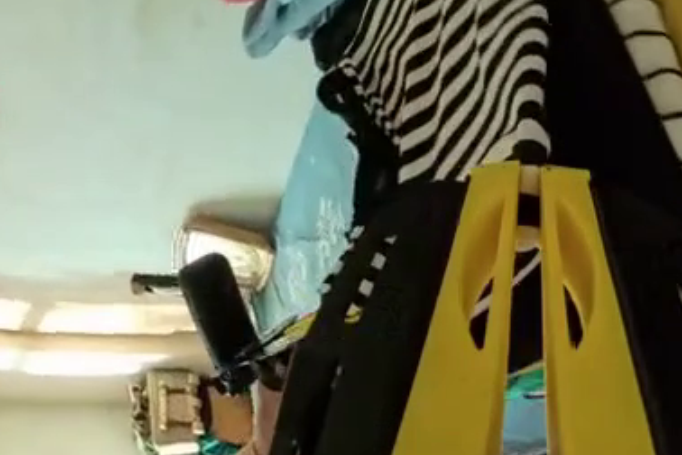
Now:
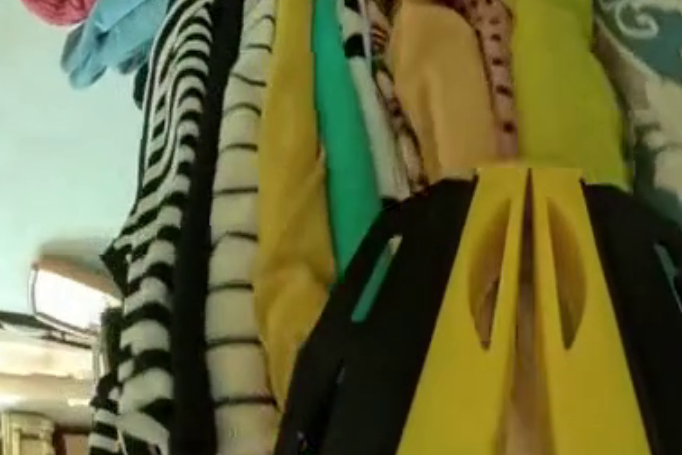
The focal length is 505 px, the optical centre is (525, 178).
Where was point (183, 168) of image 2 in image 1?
moved
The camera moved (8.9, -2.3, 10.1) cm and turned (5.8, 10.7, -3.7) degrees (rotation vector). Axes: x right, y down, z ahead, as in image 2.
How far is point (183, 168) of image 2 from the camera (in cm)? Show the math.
Match in image 1: it moved, so can't triangulate
Estimated depth ≈ 24.6 cm
